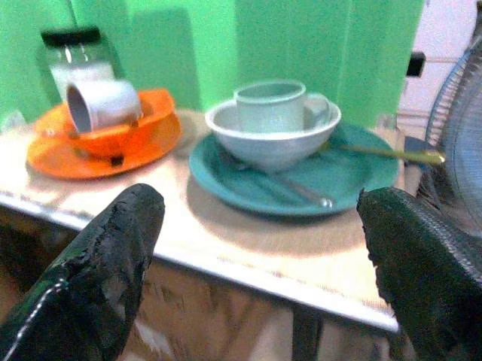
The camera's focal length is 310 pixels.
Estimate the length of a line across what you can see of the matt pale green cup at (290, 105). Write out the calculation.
Actual span: about 10.4 cm
Endpoints: (237, 107), (328, 104)
Span in pixels = sqrt((328 - 237)^2 + (107 - 104)^2) = 91 px
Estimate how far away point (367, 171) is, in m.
0.30
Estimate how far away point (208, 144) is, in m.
0.36
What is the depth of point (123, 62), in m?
0.55
